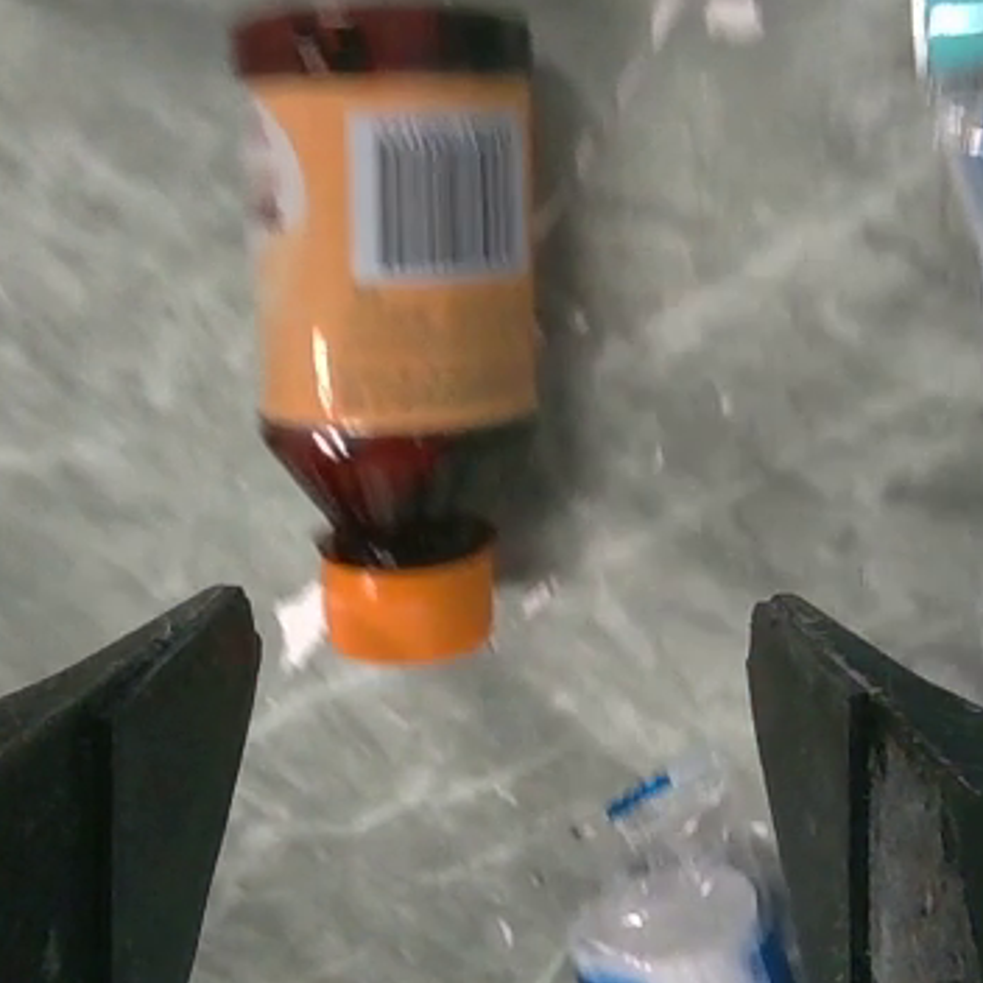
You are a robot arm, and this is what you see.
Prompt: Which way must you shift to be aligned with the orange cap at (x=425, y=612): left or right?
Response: left

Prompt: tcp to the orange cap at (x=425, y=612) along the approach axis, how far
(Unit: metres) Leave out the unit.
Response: 0.011

